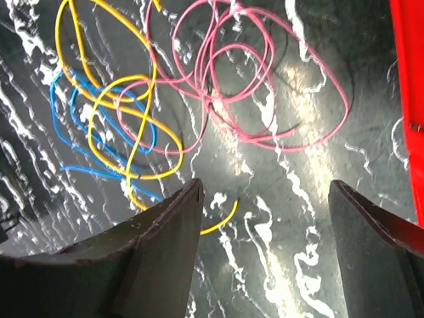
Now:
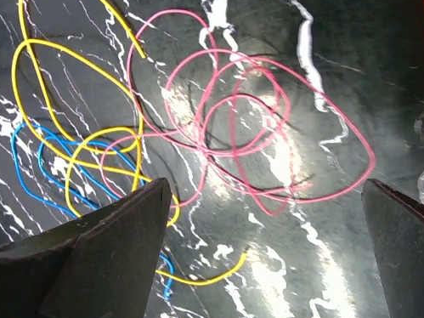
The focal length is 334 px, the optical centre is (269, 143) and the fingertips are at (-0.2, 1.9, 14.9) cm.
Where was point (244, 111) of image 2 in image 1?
[239, 61]
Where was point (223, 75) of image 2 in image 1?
[223, 26]
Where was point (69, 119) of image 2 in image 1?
[97, 69]
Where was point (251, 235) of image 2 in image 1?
[243, 184]
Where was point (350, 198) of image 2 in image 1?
[328, 147]
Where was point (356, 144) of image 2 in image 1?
[334, 93]
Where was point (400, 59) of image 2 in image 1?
[372, 9]
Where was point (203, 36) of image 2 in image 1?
out of view
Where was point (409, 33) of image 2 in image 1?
out of view
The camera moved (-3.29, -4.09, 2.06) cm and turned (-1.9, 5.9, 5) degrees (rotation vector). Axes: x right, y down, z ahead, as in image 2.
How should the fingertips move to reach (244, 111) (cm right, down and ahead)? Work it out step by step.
In image 1: (239, 61)
Lens distortion: small
Corrected for the turn = (239, 61) rotated by (1.9, -5.9, -5) degrees = (196, 52)
Parallax in y = 52 - 111 = -59 px
Pixels from centre = 52 - 143 = -91 px
Depth = (focal length * move down - pixels from centre * move ahead) / parallax = (334 * (-4.09) - (-91) * 2.06) / (-59) = (-1366.06 - (-187.46)) / (-59) = -1178.6 / (-59) = 20.0 cm
Right of the camera = (x - centre x) * depth / focal length = (244 - 269) * 20.0 / 334 = -1.5 cm
Down from the camera = (y - centre y) * depth / focal length = (111 - 143) * 20.0 / 334 = -1.9 cm
Offset = (right, down, depth) - fingertips = (-1.5, -1.9, 20.0) - (-0.2, 1.9, 14.9) = (-1.3, -3.8, 5.1) cm
Is that point where the fingertips would close? no
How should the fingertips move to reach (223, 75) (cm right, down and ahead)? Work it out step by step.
In image 1: (223, 26)
Lens distortion: small
Corrected for the turn = (223, 26) rotated by (1.9, -5.9, -5) degrees = (176, 17)
Parallax in y = 17 - 75 = -58 px
Pixels from centre = 17 - 143 = -126 px
Depth = (focal length * move down - pixels from centre * move ahead) / parallax = (334 * (-4.09) - (-126) * 2.06) / (-58) = (-1366.06 - (-259.56)) / (-58) = -1106.5 / (-58) = 19.1 cm
Right of the camera = (x - centre x) * depth / focal length = (223 - 269) * 19.1 / 334 = -2.6 cm
Down from the camera = (y - centre y) * depth / focal length = (75 - 143) * 19.1 / 334 = -3.9 cm
Offset = (right, down, depth) - fingertips = (-2.6, -3.9, 19.1) - (-0.2, 1.9, 14.9) = (-2.4, -5.8, 4.2) cm
Is that point where the fingertips would close? no
